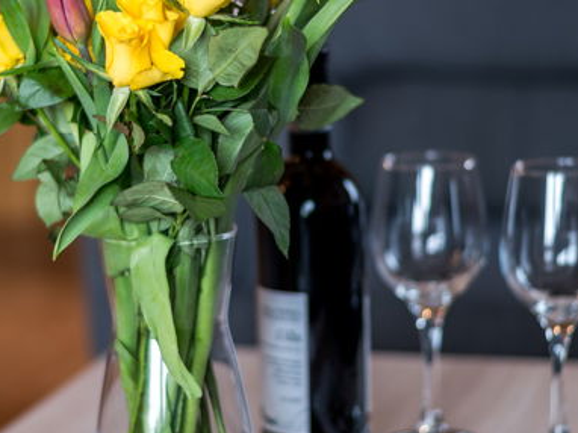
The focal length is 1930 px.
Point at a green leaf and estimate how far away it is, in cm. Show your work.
Location: (159, 305)
Endpoints: (142, 239), (189, 397)
Span in pixels = √((189 - 142)² + (397 - 239)²) = 165 px
Physical span ≈ 9.8 cm
Distance = focal length · physical span / span in pixels = 1930 · 9.8 / 165 = 114.6 cm
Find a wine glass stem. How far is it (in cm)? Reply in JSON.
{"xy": [559, 386], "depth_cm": 136.4}
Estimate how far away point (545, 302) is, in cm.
133.7
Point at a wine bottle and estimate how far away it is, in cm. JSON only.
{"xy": [315, 318], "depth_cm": 131.9}
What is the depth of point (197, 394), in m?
1.160
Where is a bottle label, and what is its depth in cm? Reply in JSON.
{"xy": [285, 362], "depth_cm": 132.3}
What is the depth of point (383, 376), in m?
1.598
